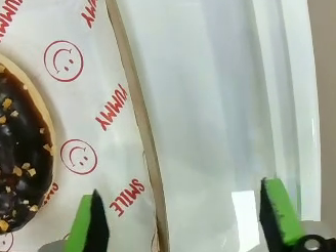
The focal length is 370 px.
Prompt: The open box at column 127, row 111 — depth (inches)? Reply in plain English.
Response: The open box at column 127, row 111 is at a depth of 6.1 in.

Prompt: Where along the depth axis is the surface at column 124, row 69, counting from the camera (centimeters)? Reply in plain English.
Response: The depth of the surface at column 124, row 69 is 14.7 cm.

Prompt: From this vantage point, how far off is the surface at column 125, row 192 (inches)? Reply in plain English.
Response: The range from the camera to the surface at column 125, row 192 is 6.7 in.

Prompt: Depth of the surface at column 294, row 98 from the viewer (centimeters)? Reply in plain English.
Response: Looking through the camera, the surface at column 294, row 98 is about 13.3 cm away.

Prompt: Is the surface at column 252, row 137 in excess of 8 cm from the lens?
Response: yes

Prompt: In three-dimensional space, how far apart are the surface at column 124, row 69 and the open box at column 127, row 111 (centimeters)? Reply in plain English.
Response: The vector from the surface at column 124, row 69 to the open box at column 127, row 111 has a length of 1.9 cm.

